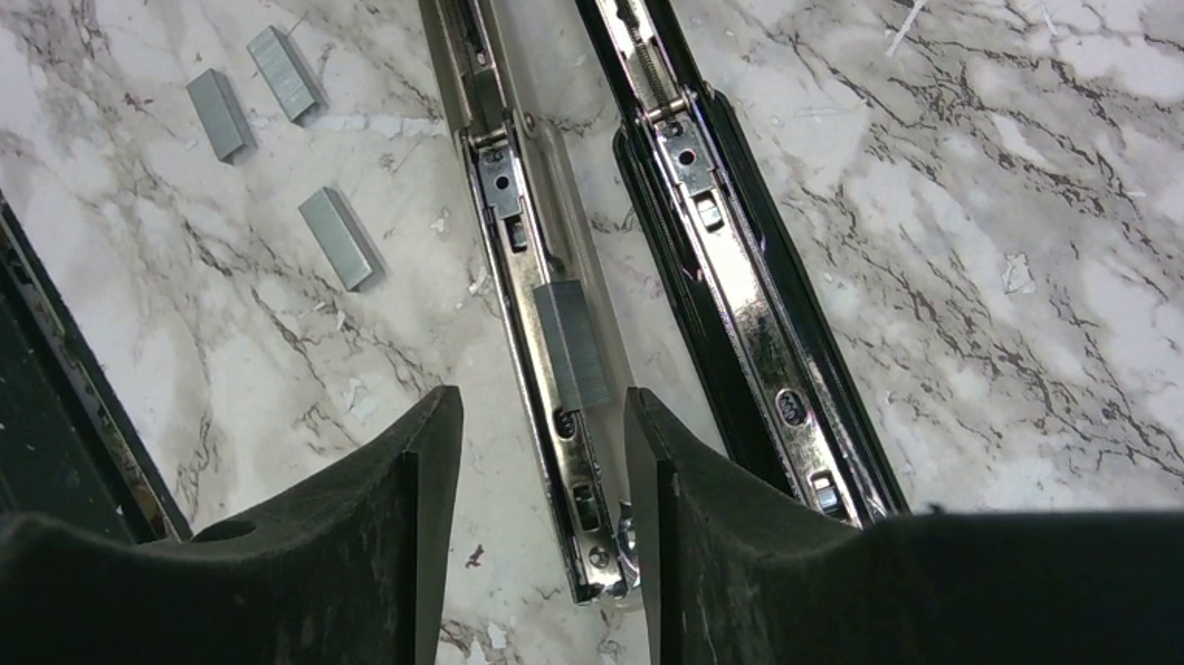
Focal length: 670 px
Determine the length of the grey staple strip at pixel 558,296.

About 3.6 centimeters, I think.

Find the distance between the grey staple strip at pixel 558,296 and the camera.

It's roughly 19.1 centimeters from the lens.

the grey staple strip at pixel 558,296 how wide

It's about 1.4 centimeters across.

